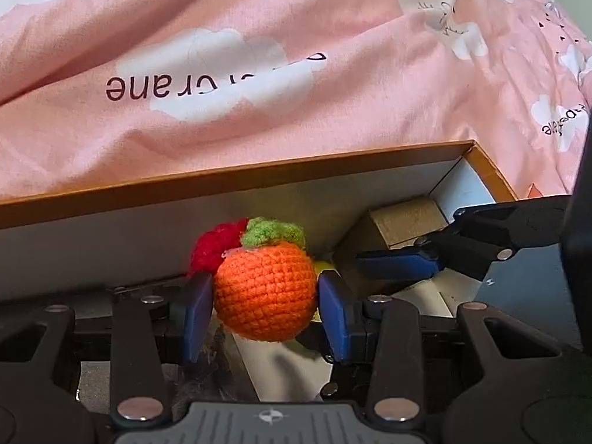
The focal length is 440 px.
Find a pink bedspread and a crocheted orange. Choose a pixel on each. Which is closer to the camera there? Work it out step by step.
Pink bedspread: pixel (39, 25), depth: about 25.7 cm
Crocheted orange: pixel (263, 286), depth: about 14.2 cm
Comparison: 14.2 < 25.7
Answer: crocheted orange
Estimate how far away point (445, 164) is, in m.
0.264
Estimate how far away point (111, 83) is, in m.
0.293
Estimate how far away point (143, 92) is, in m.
0.305
